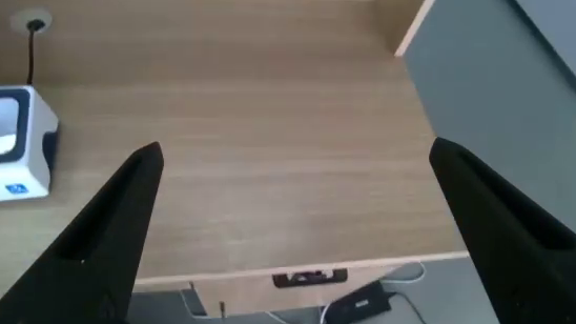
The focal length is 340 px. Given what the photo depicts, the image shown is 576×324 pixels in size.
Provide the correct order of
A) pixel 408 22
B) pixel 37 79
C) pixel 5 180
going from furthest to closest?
pixel 408 22 → pixel 37 79 → pixel 5 180

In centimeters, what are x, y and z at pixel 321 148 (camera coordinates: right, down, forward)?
(4.6, -1.8, 48.8)

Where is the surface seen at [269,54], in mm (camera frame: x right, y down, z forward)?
(-30, -171, 550)

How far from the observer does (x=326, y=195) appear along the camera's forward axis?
0.452 meters

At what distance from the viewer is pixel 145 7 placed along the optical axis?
524 mm

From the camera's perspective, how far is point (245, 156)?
0.455 m

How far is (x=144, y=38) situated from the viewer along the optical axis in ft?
1.648

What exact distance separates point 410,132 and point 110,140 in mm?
425

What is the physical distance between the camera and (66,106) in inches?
17.01

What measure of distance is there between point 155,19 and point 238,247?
0.372 meters

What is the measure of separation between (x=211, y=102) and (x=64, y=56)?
0.214m

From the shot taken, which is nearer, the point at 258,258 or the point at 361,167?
the point at 258,258

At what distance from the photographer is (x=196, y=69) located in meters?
0.504

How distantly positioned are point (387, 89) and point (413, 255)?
27.2 centimetres

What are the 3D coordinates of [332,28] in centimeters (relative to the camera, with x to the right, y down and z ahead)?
(7.7, -23.3, 61.2)

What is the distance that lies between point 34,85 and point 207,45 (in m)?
0.243

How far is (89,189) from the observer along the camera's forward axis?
1.287 feet

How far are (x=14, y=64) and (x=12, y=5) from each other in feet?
0.383

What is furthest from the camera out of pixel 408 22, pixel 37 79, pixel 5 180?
pixel 408 22

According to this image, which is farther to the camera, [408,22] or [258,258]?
[408,22]

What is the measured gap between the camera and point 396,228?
1.453ft

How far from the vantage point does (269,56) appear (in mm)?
547

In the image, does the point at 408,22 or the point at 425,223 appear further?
the point at 408,22
